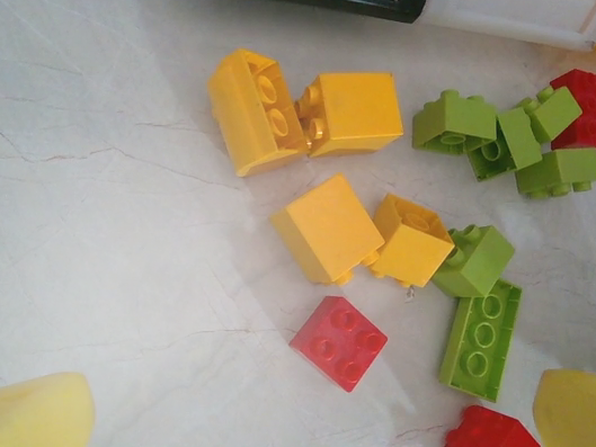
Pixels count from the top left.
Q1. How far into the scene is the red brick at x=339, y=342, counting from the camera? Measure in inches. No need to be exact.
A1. 8 inches

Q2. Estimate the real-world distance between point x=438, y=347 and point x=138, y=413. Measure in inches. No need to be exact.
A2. 6 inches

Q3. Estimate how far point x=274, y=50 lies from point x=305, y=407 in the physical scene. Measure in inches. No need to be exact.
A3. 7 inches

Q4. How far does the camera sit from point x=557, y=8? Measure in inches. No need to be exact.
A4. 9 inches

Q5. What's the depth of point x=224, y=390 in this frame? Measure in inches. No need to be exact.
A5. 8 inches

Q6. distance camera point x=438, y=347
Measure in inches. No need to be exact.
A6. 9 inches

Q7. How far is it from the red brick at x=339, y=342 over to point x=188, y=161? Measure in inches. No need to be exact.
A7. 4 inches

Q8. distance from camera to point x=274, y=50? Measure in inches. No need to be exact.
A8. 9 inches

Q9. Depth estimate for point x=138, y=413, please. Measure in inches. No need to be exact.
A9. 7 inches

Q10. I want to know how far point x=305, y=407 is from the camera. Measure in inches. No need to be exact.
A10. 8 inches

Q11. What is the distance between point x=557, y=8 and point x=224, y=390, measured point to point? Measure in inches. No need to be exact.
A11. 10 inches

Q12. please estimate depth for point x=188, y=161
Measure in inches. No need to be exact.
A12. 8 inches

